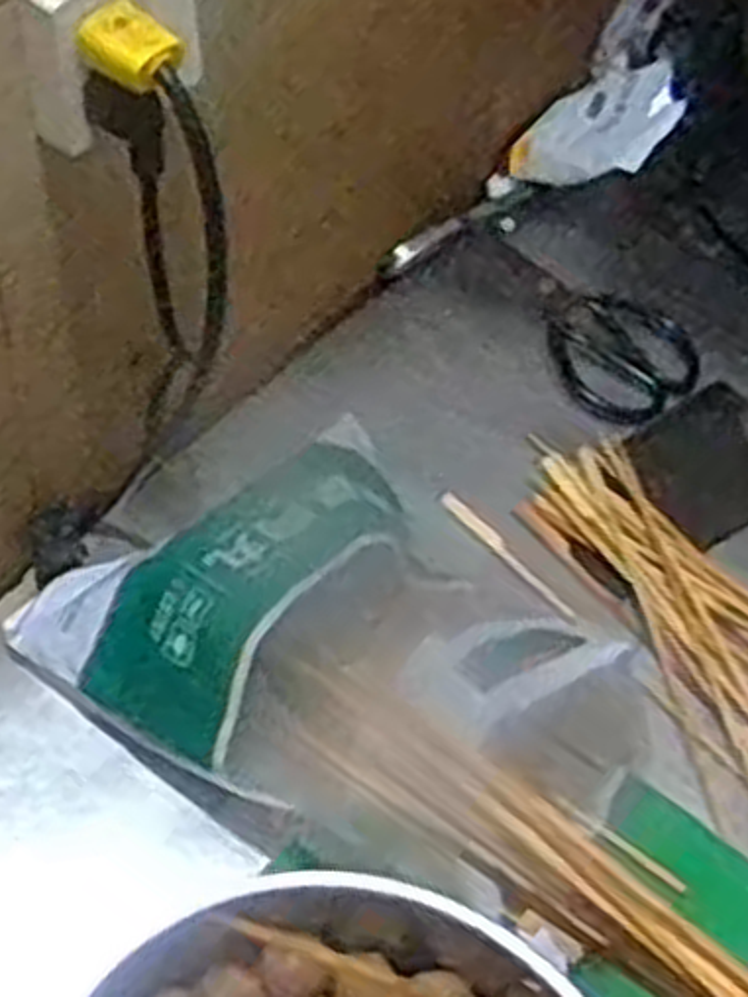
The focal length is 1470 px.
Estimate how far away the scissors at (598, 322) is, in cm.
112.5
